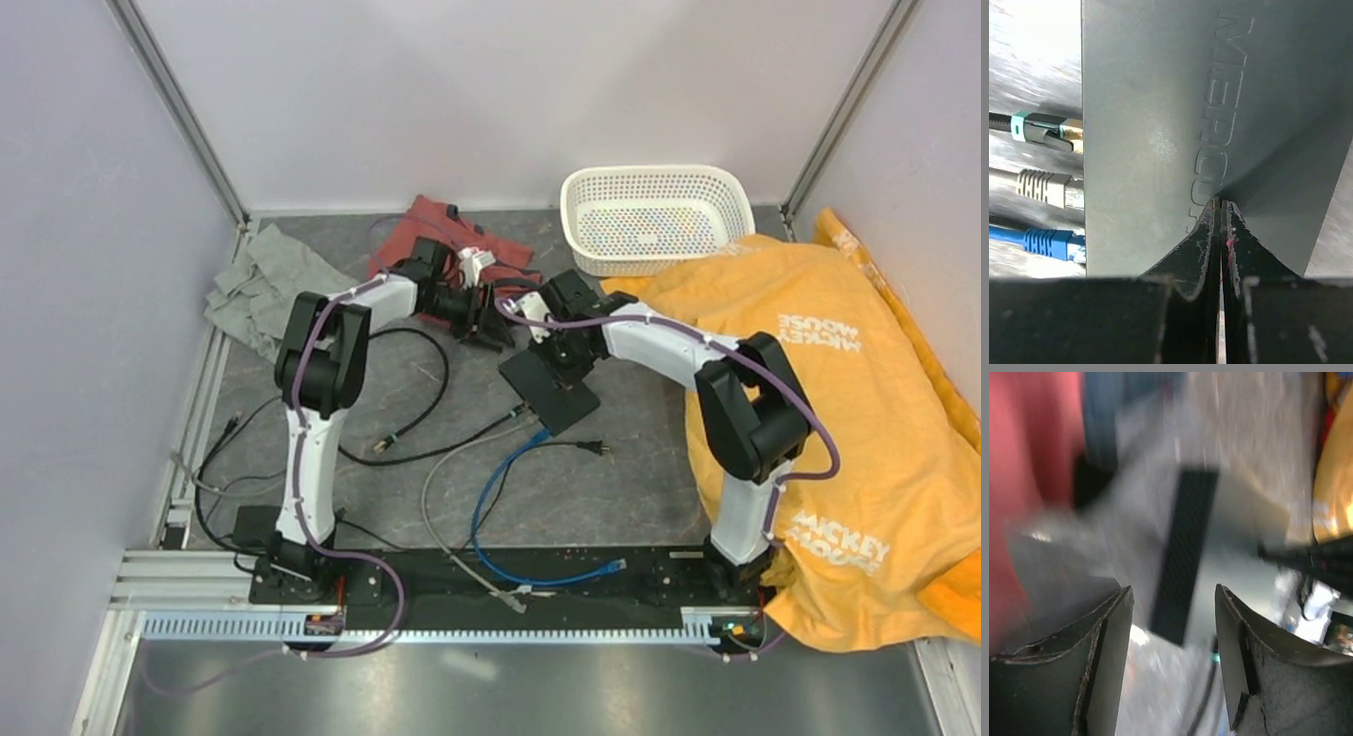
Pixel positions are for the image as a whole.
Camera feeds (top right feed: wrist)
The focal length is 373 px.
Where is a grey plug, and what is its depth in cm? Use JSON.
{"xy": [1043, 185], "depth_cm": 16.7}
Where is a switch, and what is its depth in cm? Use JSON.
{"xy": [1209, 63], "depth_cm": 12.3}
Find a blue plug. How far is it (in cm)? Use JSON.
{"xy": [1050, 241], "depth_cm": 18.1}
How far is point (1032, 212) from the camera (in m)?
0.19
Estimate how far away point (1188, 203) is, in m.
0.15
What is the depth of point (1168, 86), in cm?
12.8
